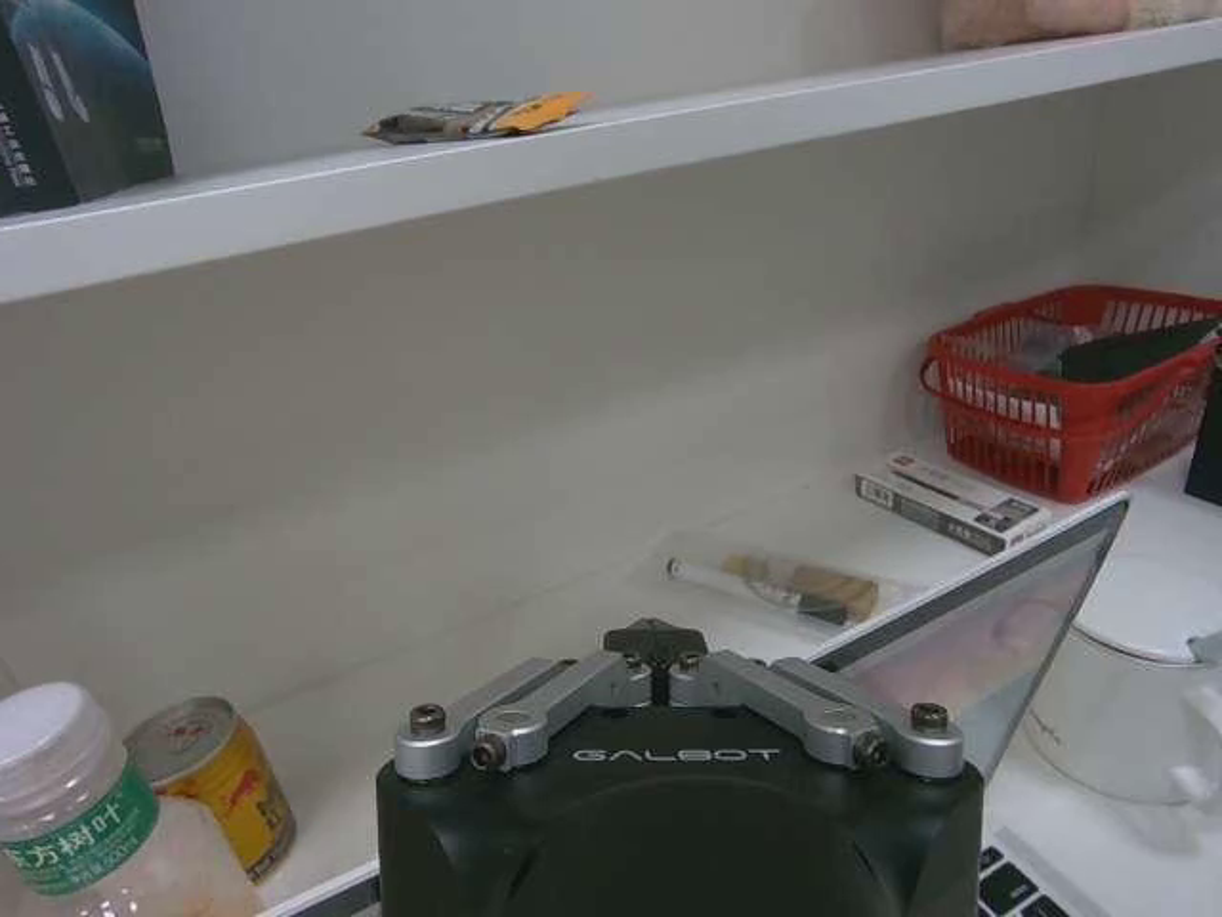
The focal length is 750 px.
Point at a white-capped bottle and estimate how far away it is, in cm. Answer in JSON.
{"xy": [77, 810], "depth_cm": 23.8}
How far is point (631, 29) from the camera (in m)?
0.48
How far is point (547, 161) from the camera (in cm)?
24.7
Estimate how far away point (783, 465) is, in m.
0.68
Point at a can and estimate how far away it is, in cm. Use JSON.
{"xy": [216, 780], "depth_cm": 37.4}
